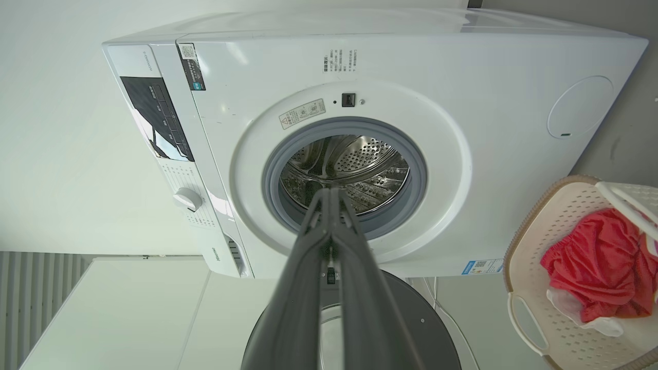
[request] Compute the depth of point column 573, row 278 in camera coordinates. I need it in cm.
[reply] 40.8
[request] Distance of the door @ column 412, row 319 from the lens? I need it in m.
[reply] 0.568
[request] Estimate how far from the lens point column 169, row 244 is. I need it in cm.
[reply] 148.3
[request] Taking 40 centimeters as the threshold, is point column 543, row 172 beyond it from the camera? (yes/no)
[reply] Yes.
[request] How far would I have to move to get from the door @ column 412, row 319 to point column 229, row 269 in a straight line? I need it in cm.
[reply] 48.4
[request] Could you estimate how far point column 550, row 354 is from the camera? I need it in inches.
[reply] 16.3
